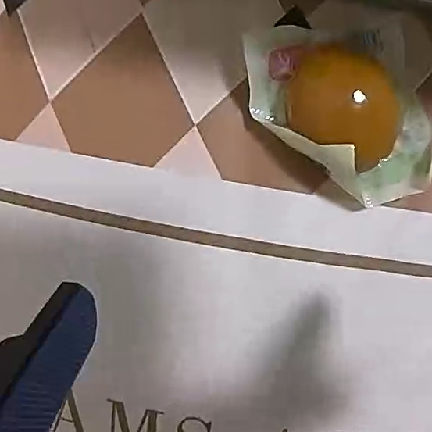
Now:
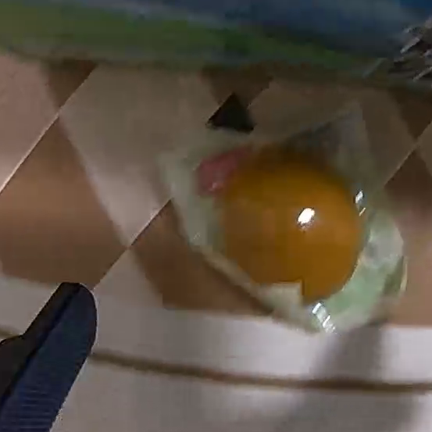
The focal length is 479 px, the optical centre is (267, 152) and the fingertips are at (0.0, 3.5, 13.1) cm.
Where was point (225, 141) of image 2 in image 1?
[293, 33]
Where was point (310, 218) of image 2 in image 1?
[361, 99]
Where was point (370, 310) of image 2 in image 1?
[402, 190]
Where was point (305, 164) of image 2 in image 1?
[358, 55]
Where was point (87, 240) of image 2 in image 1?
[156, 120]
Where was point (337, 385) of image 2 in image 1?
[368, 264]
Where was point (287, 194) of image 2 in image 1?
[344, 76]
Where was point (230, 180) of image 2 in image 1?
[295, 66]
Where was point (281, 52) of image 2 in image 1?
out of view
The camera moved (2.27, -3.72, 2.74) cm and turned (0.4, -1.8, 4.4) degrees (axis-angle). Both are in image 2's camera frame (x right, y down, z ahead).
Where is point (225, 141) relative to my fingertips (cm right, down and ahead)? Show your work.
In image 1: (293, 33)
Lens distortion: small
Corrected for the turn = (293, 33) rotated by (-0.4, 1.8, -4.4) degrees = (299, 34)
Shift in y = 34 - 141 = -107 px
Pixels from centre = 34 - 152 = -118 px
Depth = (focal length × move down - pixels from centre × move ahead) / shift = (479 × (-3.72) - (-118) × 2.74) / (-107) = (-1781.88 - (-323.32)) / (-107) = -1458.56 / (-107) = 13.6 cm
Right of the camera = (x - centre x) × depth / focal length = (225 - 267) × 13.6 / 479 = -1.2 cm
Down from the camera = (y - centre y) × depth / focal length = (141 - 152) × 13.6 / 479 = -0.3 cm
From the fingertips = (right, down, depth) - fingertips = (-1.2, -0.3, 13.6) - (0.0, 3.5, 13.1) = (-1.2, -3.8, 0.5) cm
Between the fingers? no
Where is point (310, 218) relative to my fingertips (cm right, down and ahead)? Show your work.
In image 1: (361, 99)
Lens distortion: small
Corrected for the turn = (361, 99) rotated by (-0.4, 1.8, -4.4) degrees = (372, 94)
Shift in y = 94 - 218 = -124 px
Pixels from centre = 94 - 152 = -58 px
Depth = (focal length × move down - pixels from centre × move ahead) / shift = (479 × (-3.72) - (-58) × 2.74) / (-124) = (-1781.88 - (-158.92)) / (-124) = -1622.96 / (-124) = 13.1 cm
Right of the camera = (x - centre x) × depth / focal length = (310 - 267) × 13.1 / 479 = 1.2 cm
Down from the camera = (y - centre y) × depth / focal length = (218 - 152) × 13.1 / 479 = 1.8 cm
From the fingertips = (right, down, depth) - fingertips = (1.2, 1.8, 13.1) - (0.0, 3.5, 13.1) = (1.2, -1.7, 0.0) cm
Between the fingers? maybe
